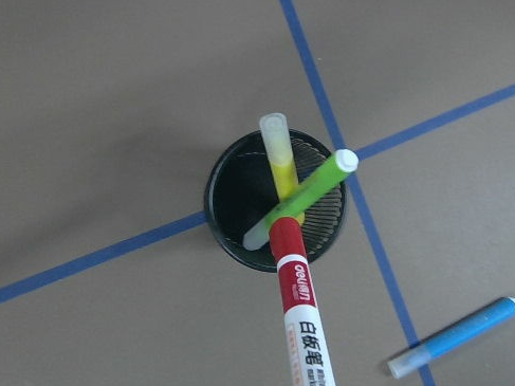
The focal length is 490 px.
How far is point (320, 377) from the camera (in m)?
0.20
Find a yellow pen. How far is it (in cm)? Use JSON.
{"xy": [273, 125], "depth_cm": 29.5}
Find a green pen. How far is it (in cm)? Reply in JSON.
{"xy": [342, 164], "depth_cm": 28.0}
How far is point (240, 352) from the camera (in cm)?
39.0
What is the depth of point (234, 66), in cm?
39.3
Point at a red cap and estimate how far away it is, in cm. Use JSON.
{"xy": [284, 231], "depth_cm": 28.0}
